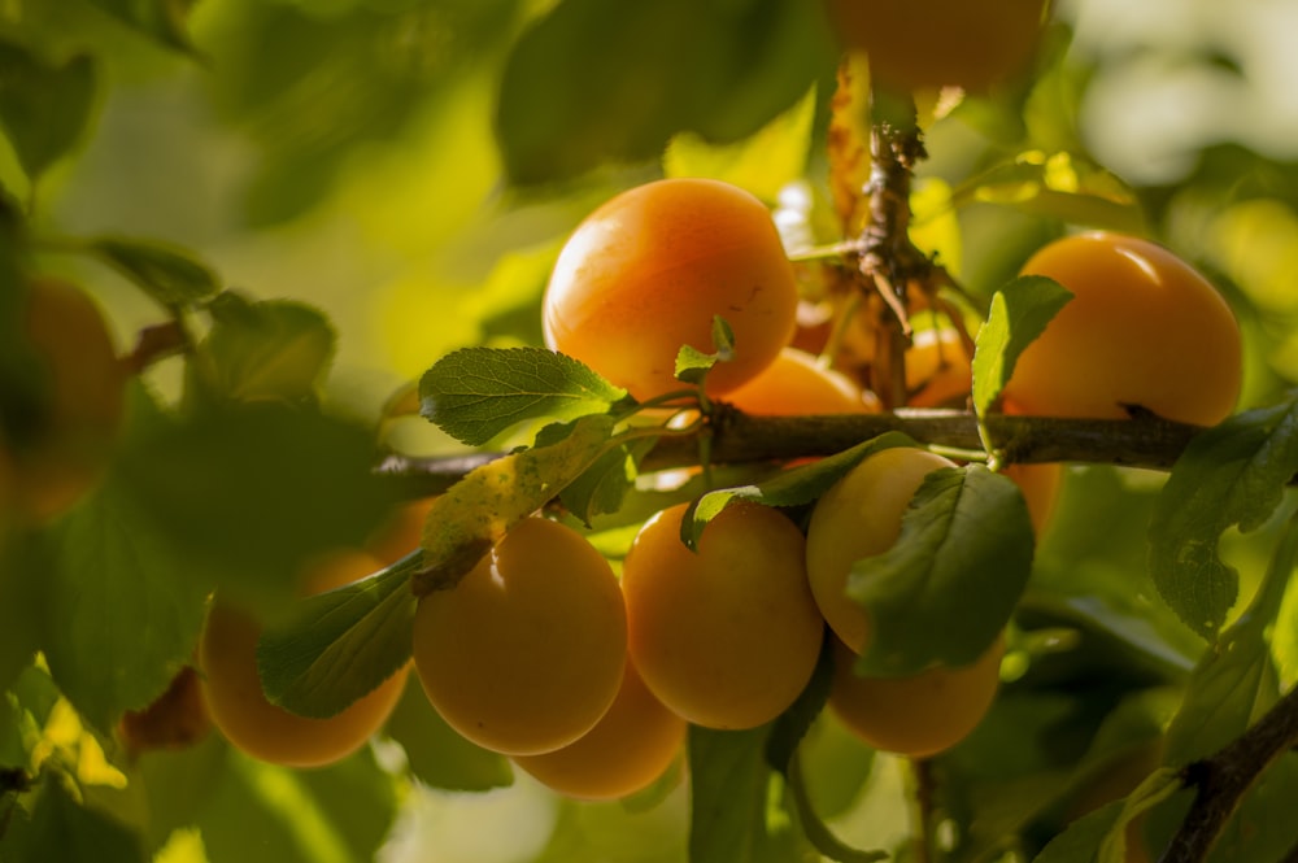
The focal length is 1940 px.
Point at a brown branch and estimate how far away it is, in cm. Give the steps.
Location: (859, 428)
Opposite edges: (379, 467), (1197, 428)
Apparent size = sqrt((1197 - 379)^2 + (467 - 428)^2) = 819 px
True size ≈ 12.9 cm
Distance = focal length * true size / apparent size = 1940 * 12.9 / 819 = 30.6 cm
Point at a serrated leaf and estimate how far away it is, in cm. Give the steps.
Location: (784, 484)
Opposite edges: (680, 526), (909, 437)
Apparent size = sqrt((909 - 680)^2 + (526 - 437)^2) = 246 px
True size ≈ 3.6 cm
Distance = focal length * true size / apparent size = 1940 * 3.6 / 246 = 28.4 cm
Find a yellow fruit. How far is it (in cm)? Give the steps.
Location: (526, 643)
Opposite edges: (474, 741), (580, 536)
Apparent size = sqrt((580 - 474)^2 + (741 - 536)^2) = 231 px
True size ≈ 3.4 cm
Distance = focal length * true size / apparent size = 1940 * 3.4 / 231 = 28.6 cm
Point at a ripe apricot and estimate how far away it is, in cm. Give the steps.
Location: (673, 286)
Opposite edges: (543, 312), (787, 262)
Apparent size = sqrt((787 - 543)^2 + (312 - 262)^2) = 249 px
True size ≈ 3.9 cm
Distance = focal length * true size / apparent size = 1940 * 3.9 / 249 = 30.4 cm
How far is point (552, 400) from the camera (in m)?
0.290
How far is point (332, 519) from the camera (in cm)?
16.7
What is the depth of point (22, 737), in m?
0.323
